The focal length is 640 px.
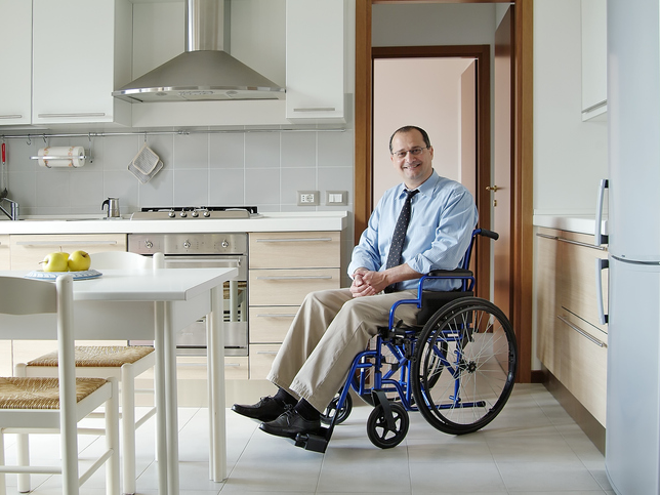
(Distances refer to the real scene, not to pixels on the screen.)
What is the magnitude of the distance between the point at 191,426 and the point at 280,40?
6.61 feet

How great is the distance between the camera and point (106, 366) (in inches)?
79.1

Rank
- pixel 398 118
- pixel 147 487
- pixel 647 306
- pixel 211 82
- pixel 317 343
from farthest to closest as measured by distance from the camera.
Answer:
pixel 398 118
pixel 211 82
pixel 317 343
pixel 147 487
pixel 647 306

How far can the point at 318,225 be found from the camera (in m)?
2.90

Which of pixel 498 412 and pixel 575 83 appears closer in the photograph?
pixel 498 412

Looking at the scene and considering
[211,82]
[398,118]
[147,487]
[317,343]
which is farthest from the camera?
[398,118]

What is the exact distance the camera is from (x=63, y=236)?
298cm

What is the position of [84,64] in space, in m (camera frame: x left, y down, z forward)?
(1.22, -0.91, 3.23)

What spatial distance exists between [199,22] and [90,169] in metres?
1.02

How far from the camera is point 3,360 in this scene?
9.80 feet

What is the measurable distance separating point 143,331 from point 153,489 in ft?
2.33

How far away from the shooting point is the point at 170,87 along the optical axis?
3070 mm

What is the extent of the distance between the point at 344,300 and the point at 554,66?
164cm

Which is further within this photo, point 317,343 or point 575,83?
point 575,83

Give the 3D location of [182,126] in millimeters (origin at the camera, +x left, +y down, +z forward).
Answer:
(790, -650, 3475)

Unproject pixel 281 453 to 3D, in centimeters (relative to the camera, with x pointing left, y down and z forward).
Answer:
(18, 77, 240)

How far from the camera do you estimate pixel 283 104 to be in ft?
11.1

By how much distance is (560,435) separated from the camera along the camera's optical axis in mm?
2533

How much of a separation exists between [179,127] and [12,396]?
2.14m

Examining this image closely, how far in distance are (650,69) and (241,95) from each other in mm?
2105

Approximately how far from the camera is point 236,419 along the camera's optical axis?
110 inches

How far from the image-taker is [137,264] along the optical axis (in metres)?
2.25
